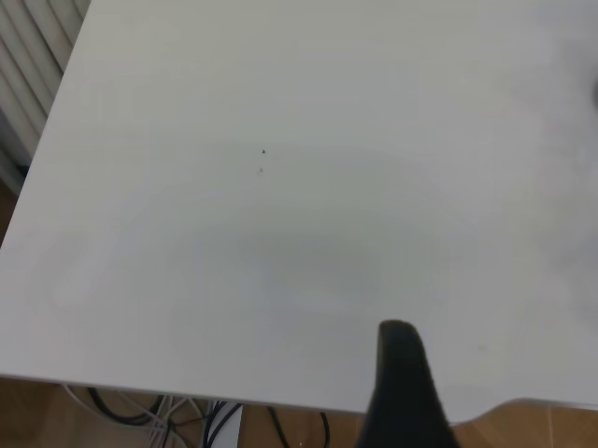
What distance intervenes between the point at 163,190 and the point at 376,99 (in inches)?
9.15

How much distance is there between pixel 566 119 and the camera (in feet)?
1.88

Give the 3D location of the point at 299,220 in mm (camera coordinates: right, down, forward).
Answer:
(-5, -9, 521)

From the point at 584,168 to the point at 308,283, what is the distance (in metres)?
0.28

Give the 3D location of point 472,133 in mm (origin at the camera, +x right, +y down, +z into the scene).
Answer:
(164, -97, 566)

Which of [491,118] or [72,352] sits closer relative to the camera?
[72,352]

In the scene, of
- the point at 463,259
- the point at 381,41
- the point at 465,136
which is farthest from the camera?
the point at 381,41

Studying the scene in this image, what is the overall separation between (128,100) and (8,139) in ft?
0.77

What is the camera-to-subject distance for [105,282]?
49.4 centimetres

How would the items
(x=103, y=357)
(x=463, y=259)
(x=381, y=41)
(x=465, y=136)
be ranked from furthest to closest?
1. (x=381, y=41)
2. (x=465, y=136)
3. (x=463, y=259)
4. (x=103, y=357)

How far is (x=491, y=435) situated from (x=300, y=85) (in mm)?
828

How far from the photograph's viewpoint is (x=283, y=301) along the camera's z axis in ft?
1.58

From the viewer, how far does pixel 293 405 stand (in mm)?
445

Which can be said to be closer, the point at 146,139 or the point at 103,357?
the point at 103,357

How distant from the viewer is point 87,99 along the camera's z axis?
59.1cm

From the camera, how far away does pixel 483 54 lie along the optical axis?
2.015 feet

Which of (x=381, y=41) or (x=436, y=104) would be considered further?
(x=381, y=41)

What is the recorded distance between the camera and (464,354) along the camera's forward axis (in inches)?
18.07

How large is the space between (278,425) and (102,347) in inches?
29.87

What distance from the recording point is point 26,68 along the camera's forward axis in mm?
708

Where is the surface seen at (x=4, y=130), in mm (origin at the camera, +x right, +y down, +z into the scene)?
(-372, -125, 714)

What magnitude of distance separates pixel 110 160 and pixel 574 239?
0.43 metres

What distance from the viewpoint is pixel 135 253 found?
50.7 cm
